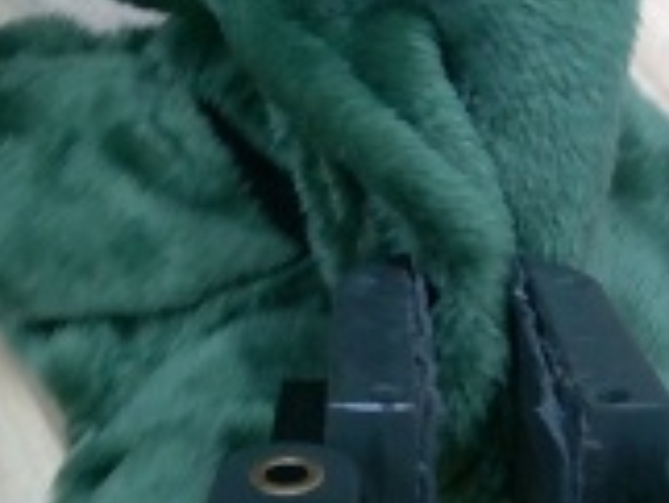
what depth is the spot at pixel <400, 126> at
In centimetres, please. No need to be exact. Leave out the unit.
11

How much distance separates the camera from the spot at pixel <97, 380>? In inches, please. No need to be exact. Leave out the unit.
6

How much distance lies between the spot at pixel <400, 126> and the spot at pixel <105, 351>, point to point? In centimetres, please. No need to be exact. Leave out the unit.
7

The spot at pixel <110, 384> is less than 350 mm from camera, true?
yes

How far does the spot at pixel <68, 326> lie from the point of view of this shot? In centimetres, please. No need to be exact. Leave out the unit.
16

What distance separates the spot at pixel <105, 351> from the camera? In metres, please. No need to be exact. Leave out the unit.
0.15

